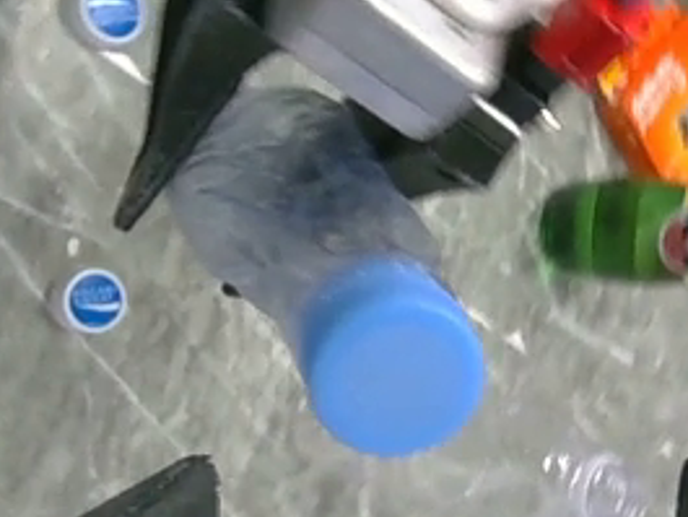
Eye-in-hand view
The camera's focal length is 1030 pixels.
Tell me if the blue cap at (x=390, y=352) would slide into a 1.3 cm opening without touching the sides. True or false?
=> False.
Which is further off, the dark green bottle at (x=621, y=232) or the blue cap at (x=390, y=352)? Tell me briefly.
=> That would be the dark green bottle.
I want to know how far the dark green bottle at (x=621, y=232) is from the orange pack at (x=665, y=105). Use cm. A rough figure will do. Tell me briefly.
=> They're about 14 cm apart.
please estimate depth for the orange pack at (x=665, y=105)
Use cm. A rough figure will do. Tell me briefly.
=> Looks like 71 cm.
